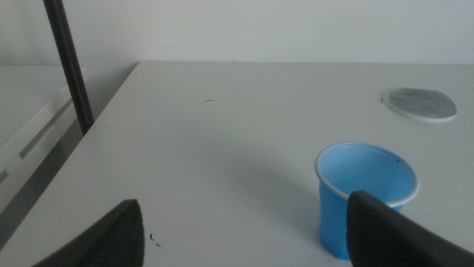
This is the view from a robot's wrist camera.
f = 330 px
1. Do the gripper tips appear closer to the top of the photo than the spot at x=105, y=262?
yes
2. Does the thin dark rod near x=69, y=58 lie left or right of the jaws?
left
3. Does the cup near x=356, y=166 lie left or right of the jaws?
right
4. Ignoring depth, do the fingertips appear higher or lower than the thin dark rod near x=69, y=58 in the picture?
lower
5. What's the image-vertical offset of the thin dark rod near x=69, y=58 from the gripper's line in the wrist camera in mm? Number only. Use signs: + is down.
-9
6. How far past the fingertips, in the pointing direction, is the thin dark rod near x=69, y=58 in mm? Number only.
332
